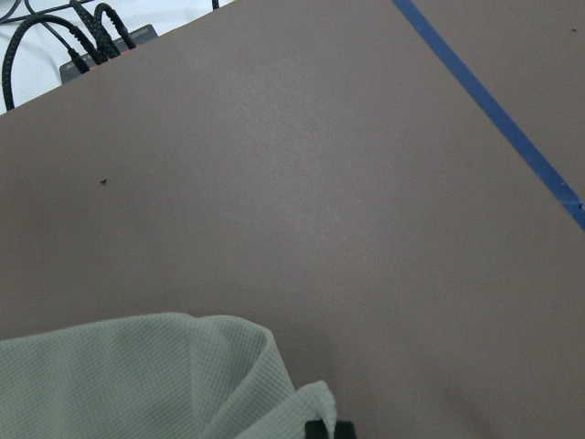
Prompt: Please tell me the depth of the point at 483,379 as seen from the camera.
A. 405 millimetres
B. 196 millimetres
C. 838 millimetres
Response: B

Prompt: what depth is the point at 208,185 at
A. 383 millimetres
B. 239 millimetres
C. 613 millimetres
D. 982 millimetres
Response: B

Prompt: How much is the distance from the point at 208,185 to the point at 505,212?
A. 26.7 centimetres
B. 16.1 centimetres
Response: B

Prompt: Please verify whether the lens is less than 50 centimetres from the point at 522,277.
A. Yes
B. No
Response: A

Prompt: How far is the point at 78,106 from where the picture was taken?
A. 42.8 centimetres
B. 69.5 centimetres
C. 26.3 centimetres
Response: C

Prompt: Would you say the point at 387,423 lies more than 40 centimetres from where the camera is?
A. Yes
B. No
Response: B

